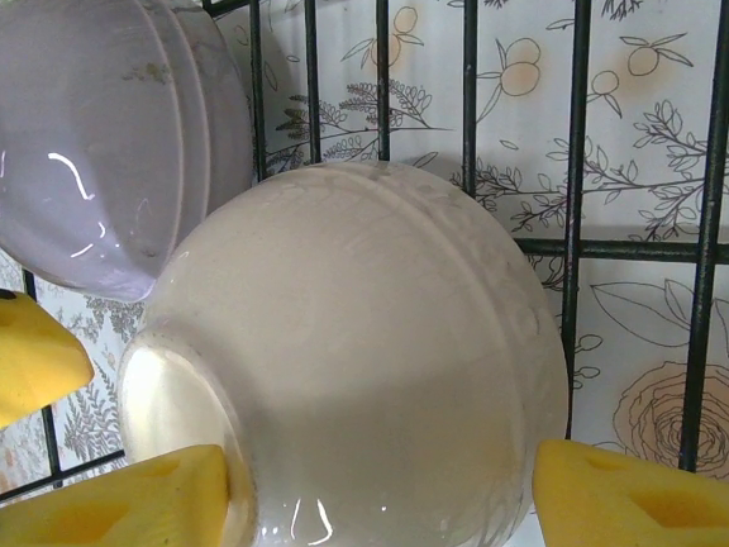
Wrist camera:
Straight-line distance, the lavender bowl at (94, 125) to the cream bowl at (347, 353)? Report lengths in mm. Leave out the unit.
107

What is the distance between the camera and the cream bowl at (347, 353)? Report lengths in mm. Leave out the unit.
89

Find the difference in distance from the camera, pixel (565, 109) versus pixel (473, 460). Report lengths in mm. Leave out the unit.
36

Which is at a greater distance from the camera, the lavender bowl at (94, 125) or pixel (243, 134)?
pixel (243, 134)

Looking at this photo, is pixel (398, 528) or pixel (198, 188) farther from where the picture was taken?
pixel (198, 188)

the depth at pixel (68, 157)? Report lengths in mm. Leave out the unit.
142

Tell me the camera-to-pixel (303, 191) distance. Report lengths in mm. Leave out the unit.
105

